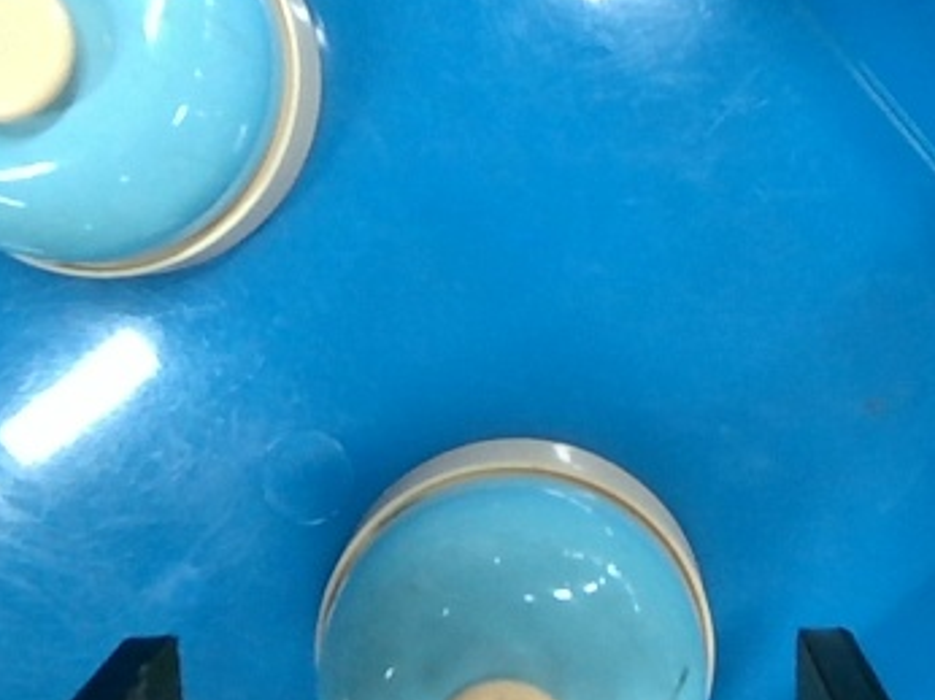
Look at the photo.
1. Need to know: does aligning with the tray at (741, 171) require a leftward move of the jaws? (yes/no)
no
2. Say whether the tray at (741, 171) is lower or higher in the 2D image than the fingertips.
The tray at (741, 171) is higher in the 2D image.
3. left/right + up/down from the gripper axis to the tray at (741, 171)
The gripper should go 4.2cm right and 7.5cm up.
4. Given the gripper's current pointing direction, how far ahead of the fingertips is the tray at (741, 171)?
About 1.9cm, forward only.
